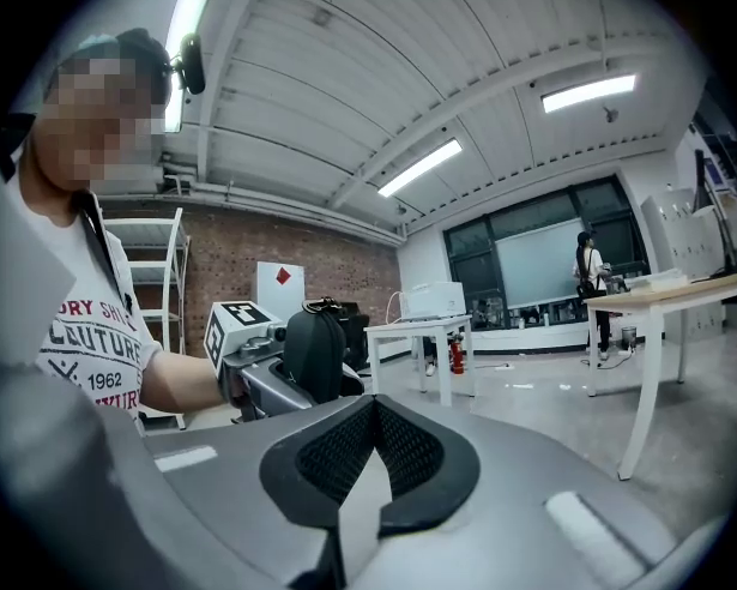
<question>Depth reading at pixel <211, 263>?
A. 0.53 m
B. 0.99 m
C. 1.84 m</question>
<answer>C. 1.84 m</answer>
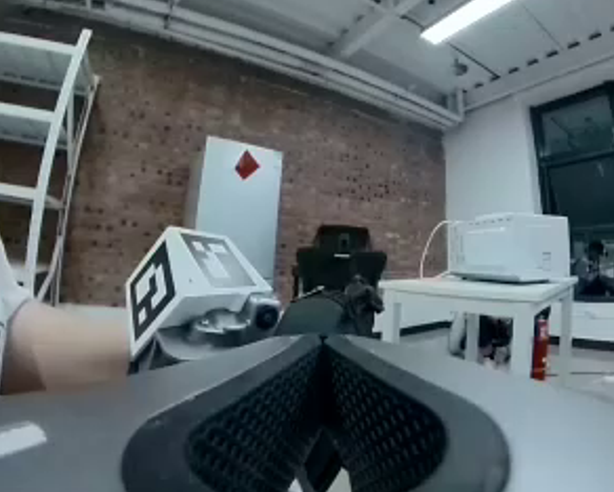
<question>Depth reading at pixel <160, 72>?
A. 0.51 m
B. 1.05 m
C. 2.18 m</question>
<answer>C. 2.18 m</answer>
